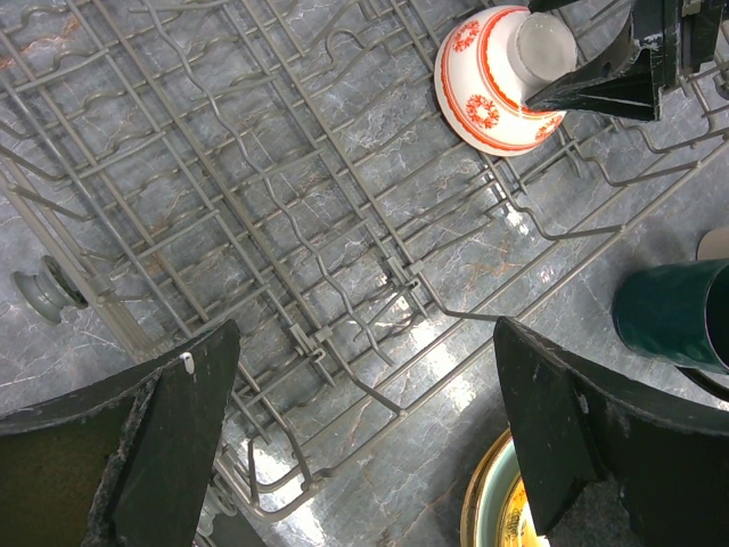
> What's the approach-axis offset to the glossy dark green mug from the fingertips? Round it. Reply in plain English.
The forward distance from the fingertips along the approach axis to the glossy dark green mug is 11 cm.
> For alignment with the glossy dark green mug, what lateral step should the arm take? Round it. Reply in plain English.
The arm's lateral step to align the jaws with the glossy dark green mug is 23 cm right.
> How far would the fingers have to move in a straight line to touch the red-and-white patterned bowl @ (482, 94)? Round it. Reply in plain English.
Right now, the red-and-white patterned bowl is 23 cm from the gripper tips.
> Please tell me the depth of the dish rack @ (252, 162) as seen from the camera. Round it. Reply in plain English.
The camera is separated from the dish rack by 31 cm.
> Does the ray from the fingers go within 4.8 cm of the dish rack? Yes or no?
no
